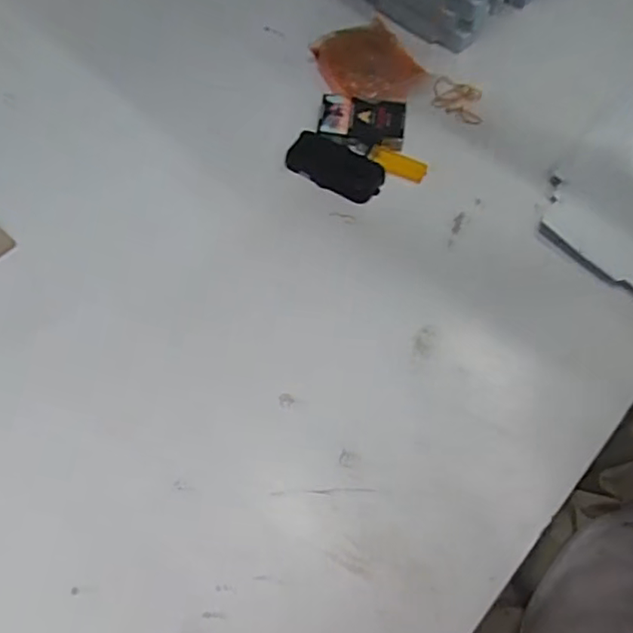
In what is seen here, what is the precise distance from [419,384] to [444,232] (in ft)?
0.57

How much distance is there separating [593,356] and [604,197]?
0.592 ft

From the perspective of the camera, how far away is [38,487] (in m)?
0.49

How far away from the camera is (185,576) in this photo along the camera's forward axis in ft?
1.50

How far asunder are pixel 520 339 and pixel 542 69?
0.35 m

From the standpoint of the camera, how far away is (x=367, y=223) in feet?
2.09

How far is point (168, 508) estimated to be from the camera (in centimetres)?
48.0

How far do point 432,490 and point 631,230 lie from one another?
338 millimetres

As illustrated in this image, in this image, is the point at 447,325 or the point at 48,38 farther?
the point at 48,38

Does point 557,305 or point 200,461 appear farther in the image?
point 557,305

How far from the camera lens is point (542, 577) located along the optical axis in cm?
50.5

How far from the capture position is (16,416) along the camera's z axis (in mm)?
516

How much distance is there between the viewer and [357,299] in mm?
588

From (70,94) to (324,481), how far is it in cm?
56.7

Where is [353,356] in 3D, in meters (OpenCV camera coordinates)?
(0.034, 0.037, 0.559)

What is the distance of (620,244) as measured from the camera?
24.10 inches

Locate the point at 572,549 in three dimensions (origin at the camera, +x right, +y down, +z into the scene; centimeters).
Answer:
(21.0, 19.2, 50.1)

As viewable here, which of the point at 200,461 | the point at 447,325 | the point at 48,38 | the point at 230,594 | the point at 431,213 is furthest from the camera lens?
the point at 48,38

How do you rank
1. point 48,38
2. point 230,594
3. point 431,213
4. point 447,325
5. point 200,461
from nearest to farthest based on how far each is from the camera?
point 230,594
point 200,461
point 447,325
point 431,213
point 48,38

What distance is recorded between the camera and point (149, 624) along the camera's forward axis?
17.36 inches

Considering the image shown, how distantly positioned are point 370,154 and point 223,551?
0.43 m

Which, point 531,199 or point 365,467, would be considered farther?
point 531,199

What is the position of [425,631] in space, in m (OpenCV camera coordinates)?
(0.083, 0.239, 0.454)
